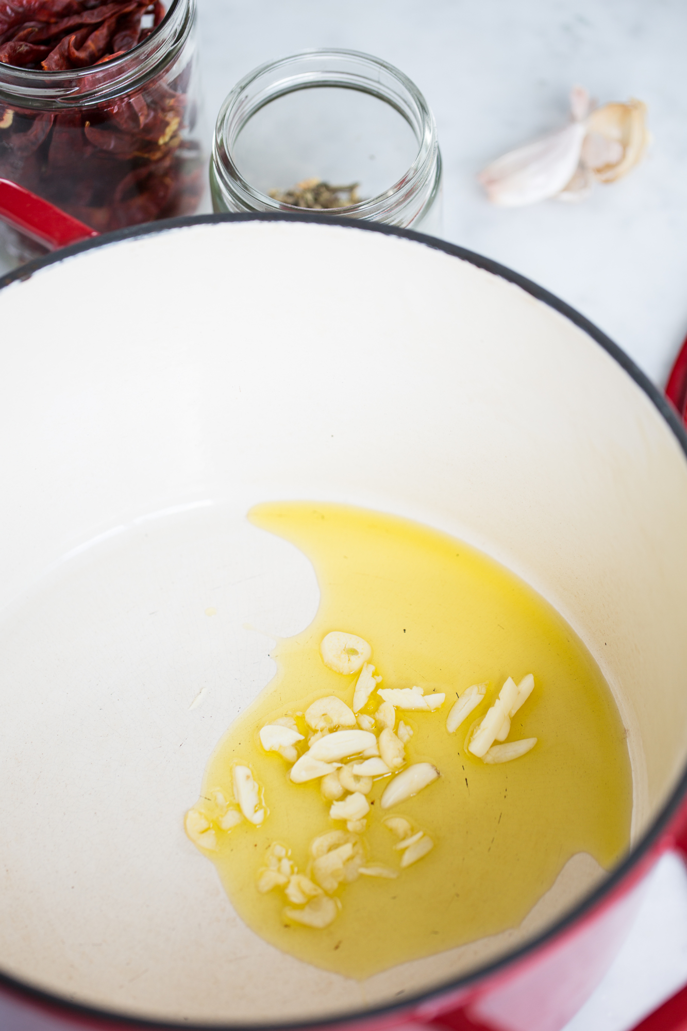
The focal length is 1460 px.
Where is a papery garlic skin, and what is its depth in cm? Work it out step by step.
Position in the image: (570, 154)
Endpoints: (488, 196), (644, 119)
Span in the image = √((644 - 488)² + (196 - 119)²) = 174 px
True span ≈ 5.3 cm
Depth = focal length · true span / span in the image = 1460 · 5.3 / 174 = 44.5 cm
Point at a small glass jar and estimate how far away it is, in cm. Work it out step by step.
Position in the image: (328, 140)
Endpoints: (217, 128), (439, 154)
Span in the image = √((439 - 217)² + (154 - 128)²) = 224 px
True span ≈ 6.7 cm
Depth = focal length · true span / span in the image = 1460 · 6.7 / 224 = 43.7 cm
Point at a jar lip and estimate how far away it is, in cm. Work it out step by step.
Position in the image: (326, 80)
Endpoints: (217, 119), (435, 128)
Span in the image = √((435 - 217)² + (128 - 119)²) = 218 px
True span ≈ 6.0 cm
Depth = focal length · true span / span in the image = 1460 · 6.0 / 218 = 40.2 cm
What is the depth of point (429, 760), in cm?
35.9
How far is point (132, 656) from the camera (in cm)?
38.0
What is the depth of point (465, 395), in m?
0.38
